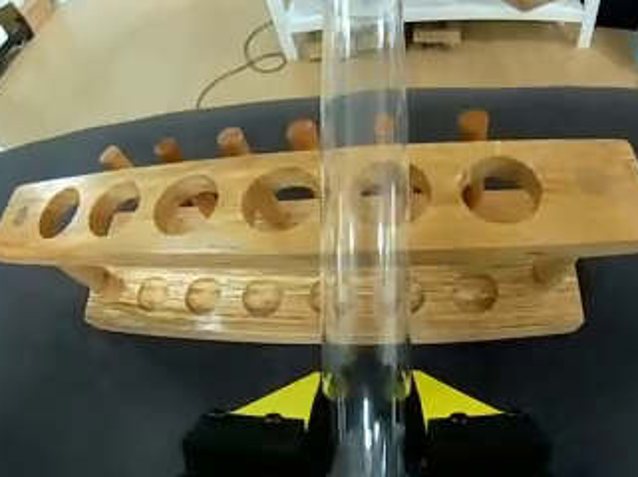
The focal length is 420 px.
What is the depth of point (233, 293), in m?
0.175
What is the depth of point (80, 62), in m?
1.876
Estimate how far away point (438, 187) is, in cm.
10.8
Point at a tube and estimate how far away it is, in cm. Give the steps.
Location: (362, 40)
Edges: (322, 319), (406, 319)
Apparent span = 406 − 322 = 84 px
Physical span ≈ 1.9 cm
Depth = focal length × physical span / apparent span = 420 × 1.9 / 84 = 9.5 cm
